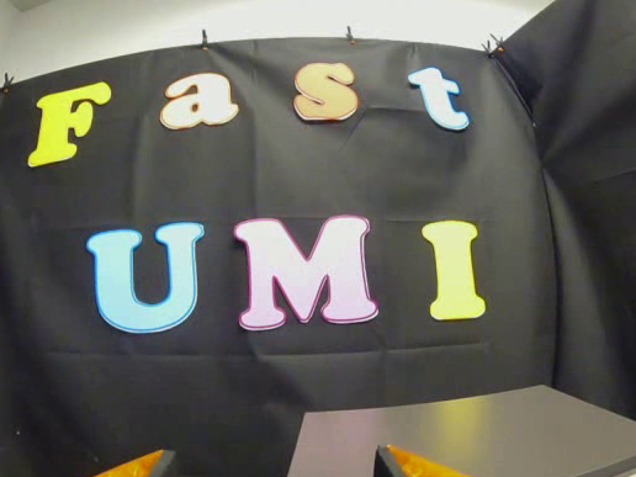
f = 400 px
Q: Which object has the greater depth, pixel <152, 68> or the point @ <464, 443>?
A: pixel <152, 68>
Q: Depth of pixel <365, 302> from the viewer, in centimetres? No need to be exact. Leave out the unit.
A: 101
Q: Which one is more in the foreground, pixel <126, 195> or pixel <69, 47>?
A: pixel <126, 195>
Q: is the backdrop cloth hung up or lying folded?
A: It's hung up and spread out, with some creases.
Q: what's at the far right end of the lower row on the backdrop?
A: a yellow letter I
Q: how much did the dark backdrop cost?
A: can't tell from the photo
